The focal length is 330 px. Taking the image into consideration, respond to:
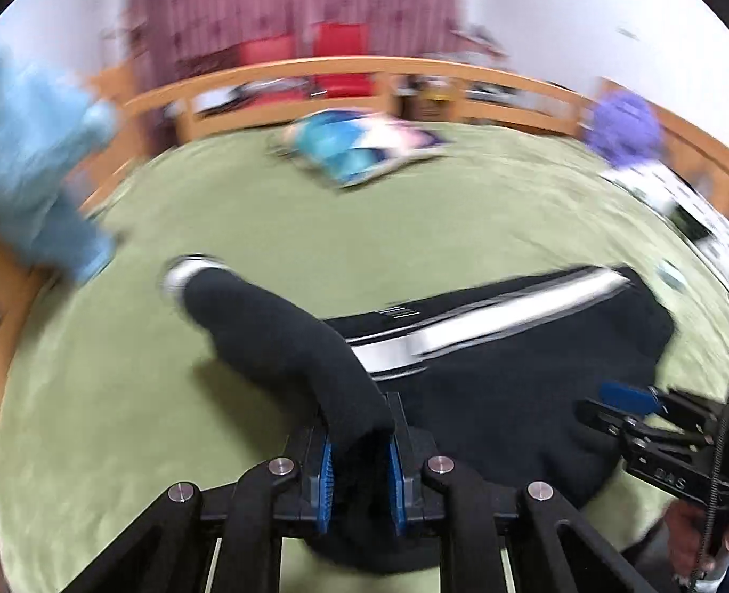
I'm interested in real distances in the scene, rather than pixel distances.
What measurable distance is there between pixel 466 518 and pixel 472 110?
1.300 meters

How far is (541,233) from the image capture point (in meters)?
0.551

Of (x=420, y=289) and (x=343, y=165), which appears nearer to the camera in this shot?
(x=420, y=289)

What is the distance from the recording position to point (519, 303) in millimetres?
381

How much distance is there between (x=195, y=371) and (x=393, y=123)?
68.8 centimetres

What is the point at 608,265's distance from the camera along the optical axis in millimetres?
494

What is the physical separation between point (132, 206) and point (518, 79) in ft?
4.424

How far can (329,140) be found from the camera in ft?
2.105

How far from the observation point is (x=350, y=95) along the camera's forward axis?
159.6 cm

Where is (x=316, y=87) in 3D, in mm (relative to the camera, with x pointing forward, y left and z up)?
(1552, 261, 1174)

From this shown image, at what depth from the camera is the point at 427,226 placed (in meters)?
0.539

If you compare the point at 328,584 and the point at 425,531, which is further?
the point at 328,584

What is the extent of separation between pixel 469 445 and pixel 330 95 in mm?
1825

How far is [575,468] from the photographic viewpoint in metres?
0.227

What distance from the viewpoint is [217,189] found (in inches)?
26.19

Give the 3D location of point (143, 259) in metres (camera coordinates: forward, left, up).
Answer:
(0.484, 0.390, 0.071)

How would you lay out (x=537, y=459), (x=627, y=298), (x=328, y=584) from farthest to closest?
(x=627, y=298) > (x=537, y=459) > (x=328, y=584)

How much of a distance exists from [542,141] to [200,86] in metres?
1.250

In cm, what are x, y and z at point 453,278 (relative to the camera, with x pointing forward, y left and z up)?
(44.3, -12.3, 2.5)

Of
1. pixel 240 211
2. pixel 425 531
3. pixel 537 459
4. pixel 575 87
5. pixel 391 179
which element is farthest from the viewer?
pixel 575 87

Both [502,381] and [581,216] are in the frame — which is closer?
[502,381]

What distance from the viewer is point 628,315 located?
1.156ft

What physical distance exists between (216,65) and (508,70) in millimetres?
1940
